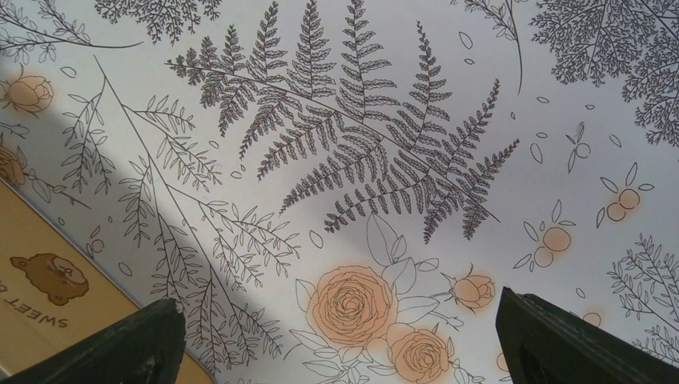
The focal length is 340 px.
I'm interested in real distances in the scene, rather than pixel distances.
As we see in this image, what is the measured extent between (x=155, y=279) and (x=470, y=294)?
0.480 feet

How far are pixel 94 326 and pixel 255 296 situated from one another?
6.2 cm

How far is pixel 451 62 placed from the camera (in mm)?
150

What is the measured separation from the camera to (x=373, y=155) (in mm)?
154

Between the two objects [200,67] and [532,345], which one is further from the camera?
[200,67]

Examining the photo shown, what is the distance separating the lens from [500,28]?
0.489 ft

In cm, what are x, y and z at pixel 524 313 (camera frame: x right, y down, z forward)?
(4.7, 3.0, 8.7)

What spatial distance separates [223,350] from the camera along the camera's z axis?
6.36 inches

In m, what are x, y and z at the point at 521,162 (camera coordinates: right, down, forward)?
(0.081, -0.015, 0.154)

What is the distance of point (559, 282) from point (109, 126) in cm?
21.7

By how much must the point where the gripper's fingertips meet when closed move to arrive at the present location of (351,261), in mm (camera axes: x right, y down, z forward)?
(3, -4, 62)

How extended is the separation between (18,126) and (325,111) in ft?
0.453

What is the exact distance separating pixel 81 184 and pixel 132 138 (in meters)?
0.032

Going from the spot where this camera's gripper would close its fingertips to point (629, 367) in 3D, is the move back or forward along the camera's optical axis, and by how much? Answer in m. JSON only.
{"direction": "back", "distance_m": 0.038}

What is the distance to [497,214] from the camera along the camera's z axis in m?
0.156

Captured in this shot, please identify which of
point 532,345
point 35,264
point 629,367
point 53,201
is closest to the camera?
point 629,367

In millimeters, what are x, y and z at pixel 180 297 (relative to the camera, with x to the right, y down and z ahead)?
(-75, 48, 159)

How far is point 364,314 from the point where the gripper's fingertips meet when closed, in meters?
0.069

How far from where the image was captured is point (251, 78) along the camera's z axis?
0.151m

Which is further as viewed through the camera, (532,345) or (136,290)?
(136,290)

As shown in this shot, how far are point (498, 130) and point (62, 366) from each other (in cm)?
16.2

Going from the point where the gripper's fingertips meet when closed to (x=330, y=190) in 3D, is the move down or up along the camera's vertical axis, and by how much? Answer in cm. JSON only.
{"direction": "up", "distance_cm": 3.6}

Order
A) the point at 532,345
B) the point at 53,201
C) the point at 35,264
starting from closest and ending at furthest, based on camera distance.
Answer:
the point at 532,345, the point at 35,264, the point at 53,201

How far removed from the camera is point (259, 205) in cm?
15.6

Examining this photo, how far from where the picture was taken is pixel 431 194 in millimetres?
155

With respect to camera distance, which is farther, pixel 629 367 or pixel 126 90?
pixel 126 90

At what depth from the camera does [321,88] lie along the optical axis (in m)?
0.151
